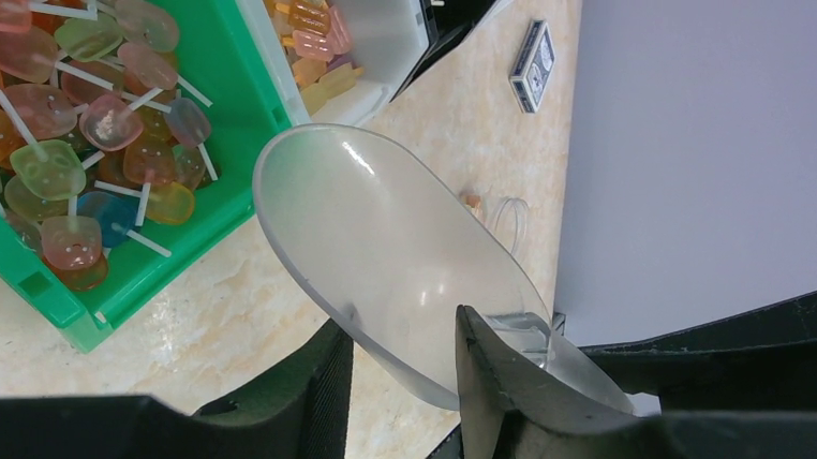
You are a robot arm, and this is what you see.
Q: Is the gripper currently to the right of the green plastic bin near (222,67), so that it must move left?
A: yes
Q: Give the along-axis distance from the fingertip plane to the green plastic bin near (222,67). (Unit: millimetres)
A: 107 millimetres
